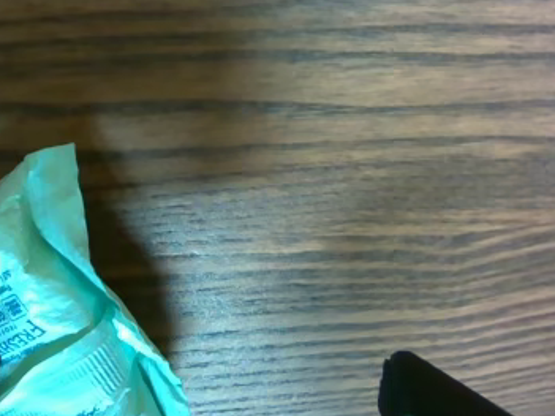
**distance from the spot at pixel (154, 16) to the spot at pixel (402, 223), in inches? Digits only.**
2.7

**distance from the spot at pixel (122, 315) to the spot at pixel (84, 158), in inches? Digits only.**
1.2

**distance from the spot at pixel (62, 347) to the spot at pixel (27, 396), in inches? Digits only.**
0.5

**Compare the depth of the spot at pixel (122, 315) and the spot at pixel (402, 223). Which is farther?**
spot at pixel (402, 223)

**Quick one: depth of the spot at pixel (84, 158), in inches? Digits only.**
3.8

